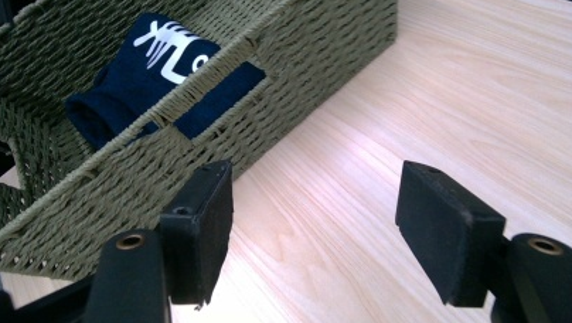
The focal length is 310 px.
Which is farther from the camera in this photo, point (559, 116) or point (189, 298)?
point (559, 116)

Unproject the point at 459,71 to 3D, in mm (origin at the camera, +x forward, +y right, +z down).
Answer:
(293, 166, -86)

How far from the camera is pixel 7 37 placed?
0.327m

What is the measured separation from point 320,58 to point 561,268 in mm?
241

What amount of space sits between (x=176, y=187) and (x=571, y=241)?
29.4 cm

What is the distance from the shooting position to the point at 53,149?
368mm

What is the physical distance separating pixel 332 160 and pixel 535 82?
0.190 metres

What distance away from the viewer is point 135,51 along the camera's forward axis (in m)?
0.352

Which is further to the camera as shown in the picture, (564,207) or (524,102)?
(524,102)

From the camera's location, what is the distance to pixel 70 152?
0.376m

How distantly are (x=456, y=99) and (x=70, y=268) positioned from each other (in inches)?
14.09

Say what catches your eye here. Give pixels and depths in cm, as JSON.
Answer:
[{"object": "cloth", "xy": [147, 58], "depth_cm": 33.6}, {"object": "basket wall", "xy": [305, 58], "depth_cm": 26.1}]

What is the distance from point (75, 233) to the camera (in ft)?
0.730

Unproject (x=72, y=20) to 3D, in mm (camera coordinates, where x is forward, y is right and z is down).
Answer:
(353, -248, -164)

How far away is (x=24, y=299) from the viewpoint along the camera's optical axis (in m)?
0.312

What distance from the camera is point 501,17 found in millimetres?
307

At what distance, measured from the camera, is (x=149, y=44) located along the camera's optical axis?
348 mm

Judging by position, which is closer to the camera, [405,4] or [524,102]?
[524,102]
